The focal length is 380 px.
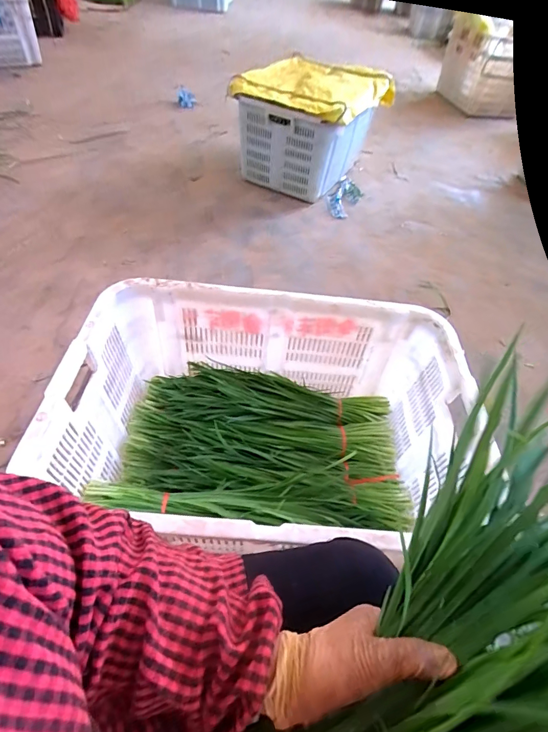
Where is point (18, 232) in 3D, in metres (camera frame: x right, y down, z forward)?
(-0.828, -0.432, 1.249)

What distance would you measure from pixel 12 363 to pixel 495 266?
155.7 centimetres

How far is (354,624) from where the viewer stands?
0.308 meters

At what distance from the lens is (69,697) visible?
0.675ft

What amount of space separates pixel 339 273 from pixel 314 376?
60.8cm

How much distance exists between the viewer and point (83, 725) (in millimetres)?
211

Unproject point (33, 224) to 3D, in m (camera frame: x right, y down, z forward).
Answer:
(-0.791, -0.466, 1.269)

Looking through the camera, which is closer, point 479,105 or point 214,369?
point 214,369

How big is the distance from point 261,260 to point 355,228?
17.70 inches

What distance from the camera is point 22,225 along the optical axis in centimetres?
126.6

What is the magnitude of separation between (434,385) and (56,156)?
156.5 cm

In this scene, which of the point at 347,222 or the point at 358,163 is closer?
the point at 347,222

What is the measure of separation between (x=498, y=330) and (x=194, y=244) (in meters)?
1.065

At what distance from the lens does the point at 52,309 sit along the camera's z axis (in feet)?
3.697

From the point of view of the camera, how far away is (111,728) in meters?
0.290

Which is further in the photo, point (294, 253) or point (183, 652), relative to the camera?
point (294, 253)

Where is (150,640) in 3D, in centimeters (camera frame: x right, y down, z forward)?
(-8.9, 19.8, 27.8)

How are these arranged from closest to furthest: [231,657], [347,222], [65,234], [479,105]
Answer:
[231,657] → [65,234] → [347,222] → [479,105]

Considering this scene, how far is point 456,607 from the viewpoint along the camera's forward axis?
0.291 metres

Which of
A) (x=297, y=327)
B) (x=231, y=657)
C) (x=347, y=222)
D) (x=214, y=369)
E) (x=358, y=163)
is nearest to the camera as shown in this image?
(x=231, y=657)

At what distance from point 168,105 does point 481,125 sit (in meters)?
1.622

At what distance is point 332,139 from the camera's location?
1.402m

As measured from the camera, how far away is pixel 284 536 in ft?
1.561
